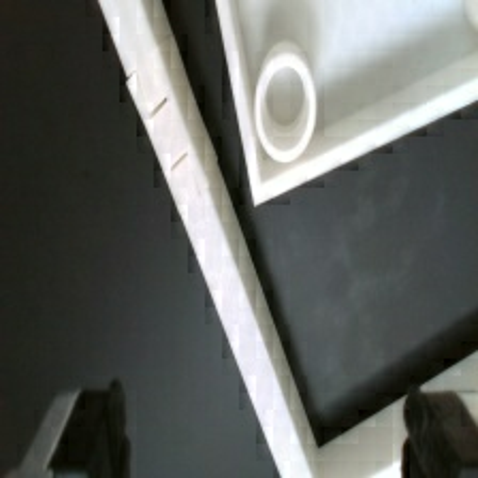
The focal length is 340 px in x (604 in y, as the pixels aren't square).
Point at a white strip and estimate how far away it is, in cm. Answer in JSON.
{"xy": [214, 246], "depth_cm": 20.2}
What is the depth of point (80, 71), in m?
0.21
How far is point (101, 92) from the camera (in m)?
0.22
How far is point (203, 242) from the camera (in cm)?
20.2
